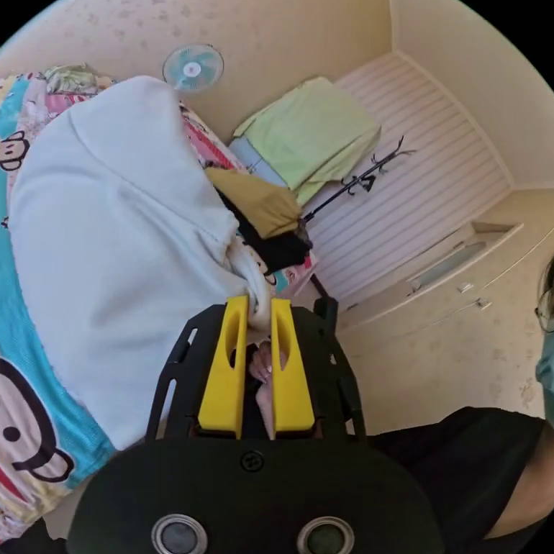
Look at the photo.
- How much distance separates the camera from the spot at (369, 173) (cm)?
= 160.0
